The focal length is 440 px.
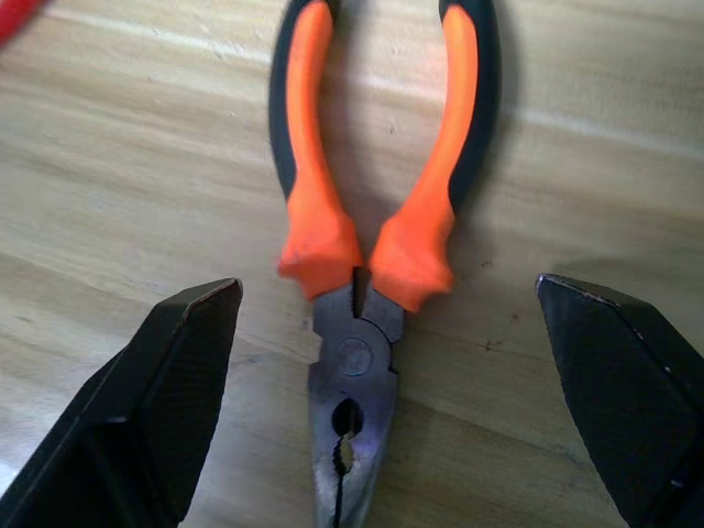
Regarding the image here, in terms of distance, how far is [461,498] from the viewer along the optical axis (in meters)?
0.106

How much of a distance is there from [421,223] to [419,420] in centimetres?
5.0

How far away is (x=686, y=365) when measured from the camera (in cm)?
6.2

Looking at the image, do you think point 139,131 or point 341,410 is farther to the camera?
point 139,131

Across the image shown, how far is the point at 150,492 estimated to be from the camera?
0.062 metres

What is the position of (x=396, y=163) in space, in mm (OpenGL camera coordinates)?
(14, 28, -120)

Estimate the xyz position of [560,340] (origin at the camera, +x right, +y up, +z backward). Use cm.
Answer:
(4.5, -1.6, -8.9)

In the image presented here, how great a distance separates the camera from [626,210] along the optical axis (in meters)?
0.109

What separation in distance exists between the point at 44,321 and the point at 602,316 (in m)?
0.151

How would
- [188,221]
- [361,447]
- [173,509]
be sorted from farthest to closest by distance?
1. [188,221]
2. [361,447]
3. [173,509]

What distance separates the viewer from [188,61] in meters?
0.138

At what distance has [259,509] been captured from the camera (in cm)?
11.3

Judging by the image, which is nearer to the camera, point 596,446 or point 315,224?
point 596,446

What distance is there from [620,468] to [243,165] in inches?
4.50

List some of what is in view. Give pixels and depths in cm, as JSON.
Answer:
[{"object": "pliers", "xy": [367, 275], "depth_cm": 10.4}]

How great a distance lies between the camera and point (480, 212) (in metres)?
0.114

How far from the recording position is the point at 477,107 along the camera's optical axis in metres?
0.105

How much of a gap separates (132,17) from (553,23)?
5.22 inches
